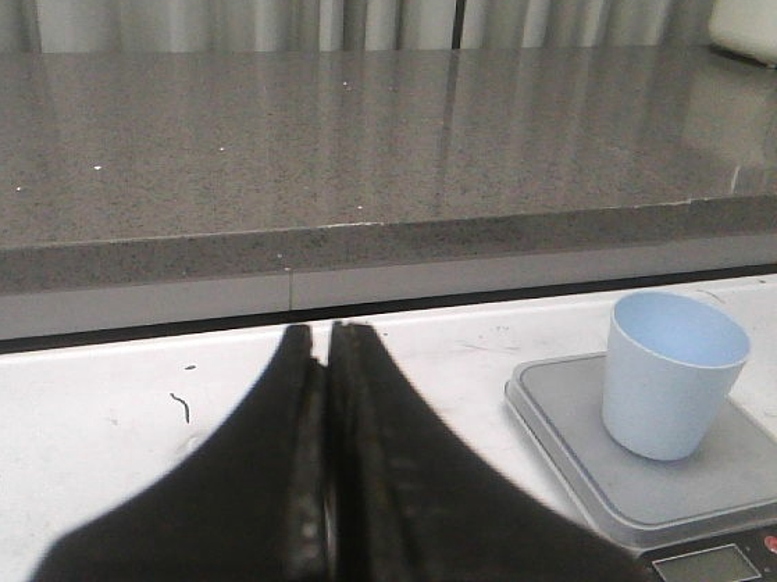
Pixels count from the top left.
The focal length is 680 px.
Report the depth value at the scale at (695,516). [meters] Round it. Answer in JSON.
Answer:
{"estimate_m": 0.39}
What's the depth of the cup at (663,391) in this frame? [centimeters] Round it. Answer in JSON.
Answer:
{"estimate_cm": 39}
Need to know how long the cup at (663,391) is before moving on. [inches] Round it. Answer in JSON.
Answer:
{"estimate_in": 4}
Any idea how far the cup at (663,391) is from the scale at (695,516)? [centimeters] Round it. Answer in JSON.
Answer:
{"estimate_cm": 7}
